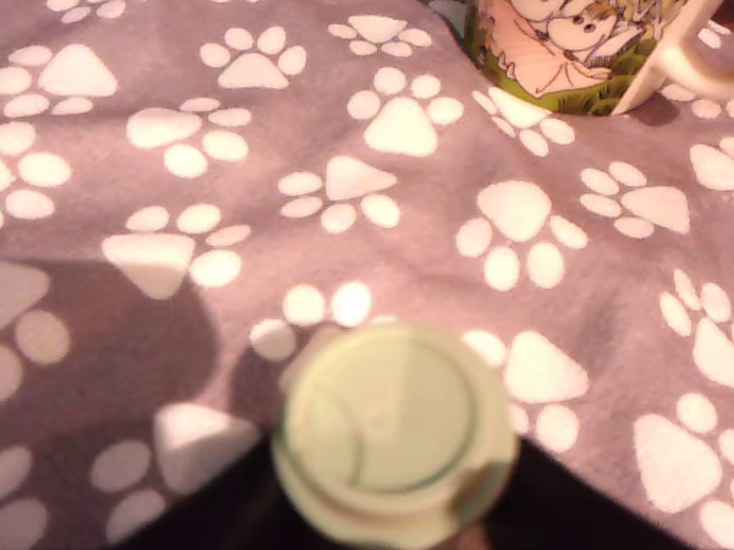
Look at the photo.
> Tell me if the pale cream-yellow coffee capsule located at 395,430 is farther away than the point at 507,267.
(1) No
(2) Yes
(1)
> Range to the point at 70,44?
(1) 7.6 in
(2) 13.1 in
(1)
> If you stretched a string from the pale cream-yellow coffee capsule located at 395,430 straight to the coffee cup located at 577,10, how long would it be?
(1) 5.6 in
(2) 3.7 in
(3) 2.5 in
(1)
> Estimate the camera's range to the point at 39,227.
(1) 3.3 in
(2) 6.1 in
(2)
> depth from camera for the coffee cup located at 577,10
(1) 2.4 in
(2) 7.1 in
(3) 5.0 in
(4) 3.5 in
(2)
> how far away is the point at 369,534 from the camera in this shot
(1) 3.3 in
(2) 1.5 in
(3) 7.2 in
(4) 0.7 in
(1)
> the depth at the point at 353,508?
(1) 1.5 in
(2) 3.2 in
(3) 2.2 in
(2)
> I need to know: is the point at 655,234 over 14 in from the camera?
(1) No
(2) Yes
(1)
